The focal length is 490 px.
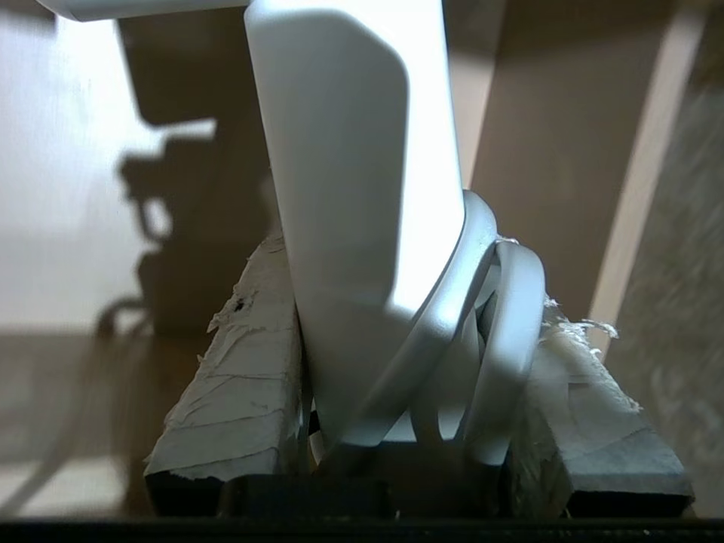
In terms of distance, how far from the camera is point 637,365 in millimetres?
355

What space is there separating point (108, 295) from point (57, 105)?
102mm

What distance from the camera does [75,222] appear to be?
253 millimetres

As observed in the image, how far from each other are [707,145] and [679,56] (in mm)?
127

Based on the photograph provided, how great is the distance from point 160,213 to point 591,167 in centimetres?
22.8

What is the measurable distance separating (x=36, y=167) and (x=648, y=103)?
29.4 centimetres

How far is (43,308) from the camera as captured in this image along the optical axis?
0.255m

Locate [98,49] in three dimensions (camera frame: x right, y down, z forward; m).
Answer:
(-0.133, -0.112, 0.240)

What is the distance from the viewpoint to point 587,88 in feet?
0.802

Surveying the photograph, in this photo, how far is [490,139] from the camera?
1.023ft

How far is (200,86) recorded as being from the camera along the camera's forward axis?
0.260 metres

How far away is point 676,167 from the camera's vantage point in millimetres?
329

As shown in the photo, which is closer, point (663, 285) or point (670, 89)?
point (670, 89)

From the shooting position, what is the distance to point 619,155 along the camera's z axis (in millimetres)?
227

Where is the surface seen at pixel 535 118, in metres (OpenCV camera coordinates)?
(0.098, -0.086, 0.277)

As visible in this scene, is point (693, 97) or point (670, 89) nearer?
point (670, 89)

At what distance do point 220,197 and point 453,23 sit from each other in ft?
0.586

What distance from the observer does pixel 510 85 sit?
29.7 cm

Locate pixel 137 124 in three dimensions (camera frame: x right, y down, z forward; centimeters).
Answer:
(-11.9, -7.8, 25.3)

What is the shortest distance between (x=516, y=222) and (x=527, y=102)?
2.74 inches
